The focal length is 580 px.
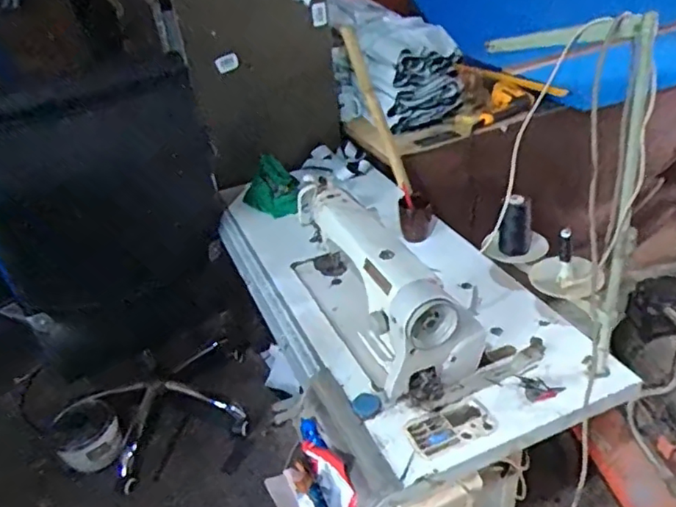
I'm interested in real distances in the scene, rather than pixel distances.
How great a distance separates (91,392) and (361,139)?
49.91 inches

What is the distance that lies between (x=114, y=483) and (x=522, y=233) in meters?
1.561

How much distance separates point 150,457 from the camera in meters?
1.944

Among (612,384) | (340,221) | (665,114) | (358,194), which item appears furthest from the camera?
(665,114)

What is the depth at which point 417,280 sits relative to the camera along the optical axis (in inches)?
39.72

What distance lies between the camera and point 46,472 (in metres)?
1.997

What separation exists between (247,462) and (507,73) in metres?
1.597

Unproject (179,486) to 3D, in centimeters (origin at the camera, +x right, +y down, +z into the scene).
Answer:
(-52.8, 77.5, 194.8)

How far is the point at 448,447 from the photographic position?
96.0 cm

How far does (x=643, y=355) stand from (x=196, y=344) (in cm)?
142.1

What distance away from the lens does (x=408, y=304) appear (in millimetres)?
997

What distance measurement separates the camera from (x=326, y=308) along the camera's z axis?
136.0 cm

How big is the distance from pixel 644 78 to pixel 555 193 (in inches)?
48.62

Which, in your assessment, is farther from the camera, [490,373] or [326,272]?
[326,272]

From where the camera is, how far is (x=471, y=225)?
74.60 inches

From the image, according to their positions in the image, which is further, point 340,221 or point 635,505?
point 635,505

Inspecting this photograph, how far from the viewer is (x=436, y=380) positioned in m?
1.034

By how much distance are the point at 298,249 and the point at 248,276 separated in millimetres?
145

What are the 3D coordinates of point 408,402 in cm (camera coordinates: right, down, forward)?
(12.5, 26.3, 103.4)

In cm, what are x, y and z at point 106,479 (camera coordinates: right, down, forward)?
(-75.6, 73.9, 191.3)

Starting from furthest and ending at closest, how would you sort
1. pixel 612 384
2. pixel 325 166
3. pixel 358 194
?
1. pixel 325 166
2. pixel 358 194
3. pixel 612 384

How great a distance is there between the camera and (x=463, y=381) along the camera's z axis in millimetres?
1067

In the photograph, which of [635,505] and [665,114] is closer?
[635,505]
